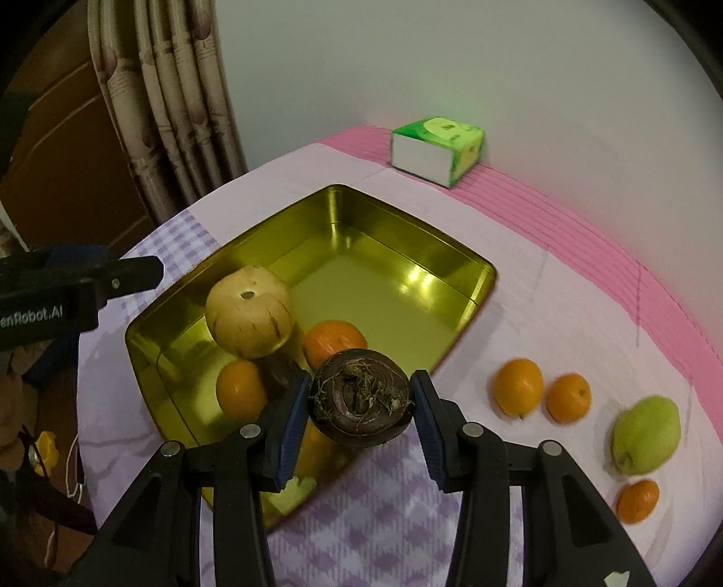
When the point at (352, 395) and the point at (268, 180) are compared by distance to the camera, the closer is the point at (352, 395).
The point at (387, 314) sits twenty-two centimetres from the camera.
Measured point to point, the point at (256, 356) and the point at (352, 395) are ten centimetres apart.
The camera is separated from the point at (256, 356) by seventeen centimetres.
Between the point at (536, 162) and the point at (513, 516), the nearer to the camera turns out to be the point at (513, 516).
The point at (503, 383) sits sixteen centimetres from the camera.
